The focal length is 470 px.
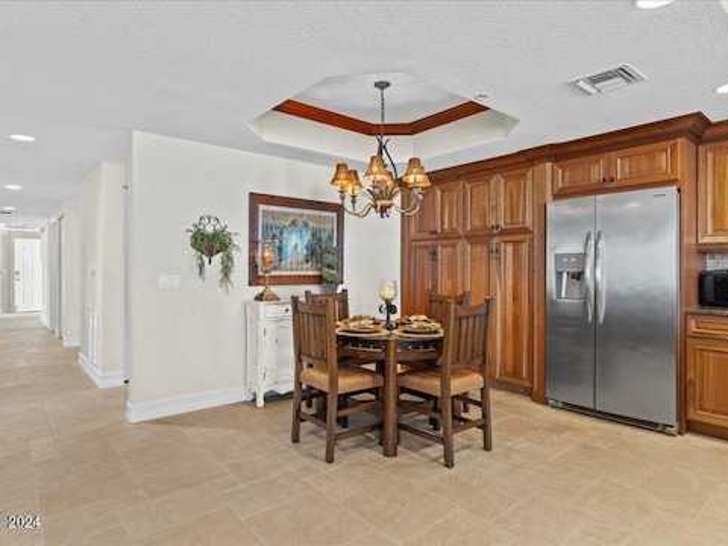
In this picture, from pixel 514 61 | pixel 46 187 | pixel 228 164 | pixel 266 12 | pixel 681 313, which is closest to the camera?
pixel 266 12

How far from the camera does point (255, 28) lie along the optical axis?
7.21ft

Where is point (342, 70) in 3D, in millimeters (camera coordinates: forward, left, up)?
(2663, 128, 1147)

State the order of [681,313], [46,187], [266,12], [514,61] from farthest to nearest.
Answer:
[46,187] → [681,313] → [514,61] → [266,12]

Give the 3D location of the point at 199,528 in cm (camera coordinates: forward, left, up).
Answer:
(221, 78, -121)

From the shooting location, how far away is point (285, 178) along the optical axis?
470 centimetres

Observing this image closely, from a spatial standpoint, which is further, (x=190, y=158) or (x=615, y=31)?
(x=190, y=158)

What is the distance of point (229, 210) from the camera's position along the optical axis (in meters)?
4.31

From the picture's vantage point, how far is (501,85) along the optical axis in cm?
292

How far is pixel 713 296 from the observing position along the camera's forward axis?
3.67 meters

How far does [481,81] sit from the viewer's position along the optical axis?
284 cm

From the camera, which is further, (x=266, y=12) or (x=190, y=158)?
(x=190, y=158)

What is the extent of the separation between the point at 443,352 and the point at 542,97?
178 cm

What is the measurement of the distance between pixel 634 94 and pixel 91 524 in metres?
3.93

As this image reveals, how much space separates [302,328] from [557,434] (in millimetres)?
2053

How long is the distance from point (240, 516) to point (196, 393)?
195 cm

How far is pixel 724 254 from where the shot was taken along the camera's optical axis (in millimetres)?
3876

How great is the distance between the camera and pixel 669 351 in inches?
140

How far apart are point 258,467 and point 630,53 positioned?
3.13 m

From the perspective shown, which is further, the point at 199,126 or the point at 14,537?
the point at 199,126

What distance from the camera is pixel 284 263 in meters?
4.68

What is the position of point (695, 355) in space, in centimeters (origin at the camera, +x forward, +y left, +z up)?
(355, -244, -61)

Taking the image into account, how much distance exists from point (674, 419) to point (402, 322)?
2.10 m
